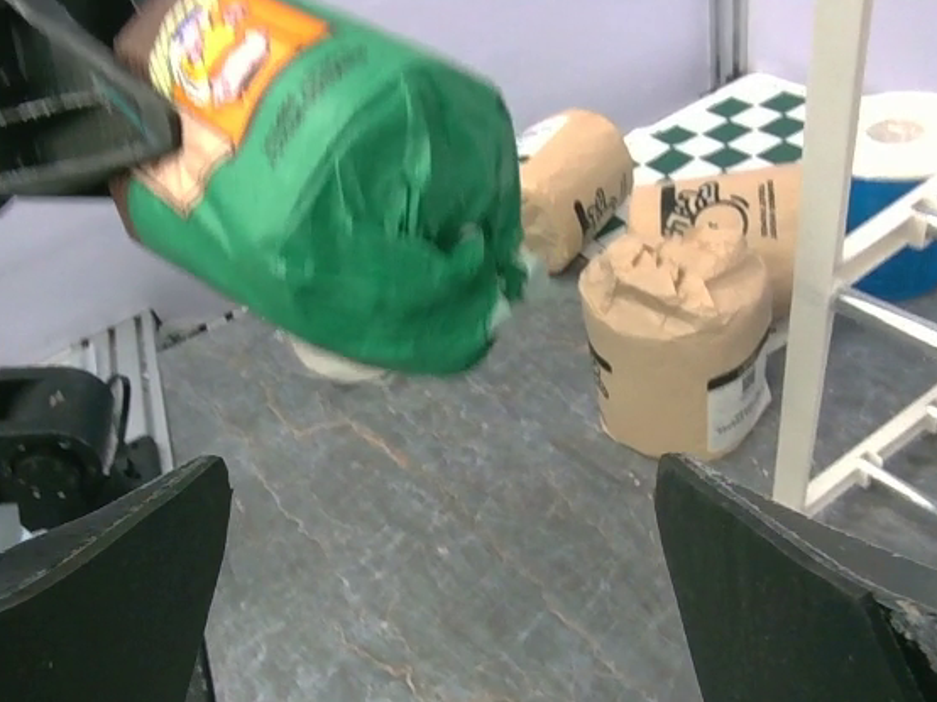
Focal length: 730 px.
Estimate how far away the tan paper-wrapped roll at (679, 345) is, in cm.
41.1
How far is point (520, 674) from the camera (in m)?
0.398
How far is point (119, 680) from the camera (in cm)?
10.0
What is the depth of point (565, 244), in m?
0.602
